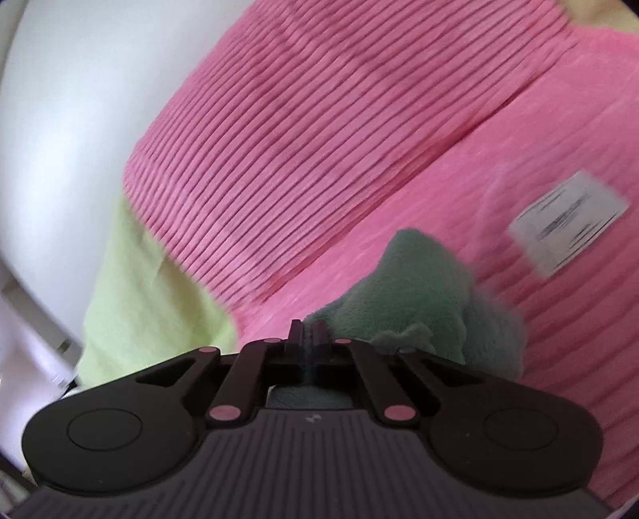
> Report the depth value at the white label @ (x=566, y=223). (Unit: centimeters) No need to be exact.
15
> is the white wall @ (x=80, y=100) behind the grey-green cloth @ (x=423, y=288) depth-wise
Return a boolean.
true
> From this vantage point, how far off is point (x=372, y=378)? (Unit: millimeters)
72
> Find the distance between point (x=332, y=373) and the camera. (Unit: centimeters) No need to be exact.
9
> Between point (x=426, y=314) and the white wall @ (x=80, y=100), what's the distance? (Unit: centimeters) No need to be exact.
124
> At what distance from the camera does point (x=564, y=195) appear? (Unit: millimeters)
168
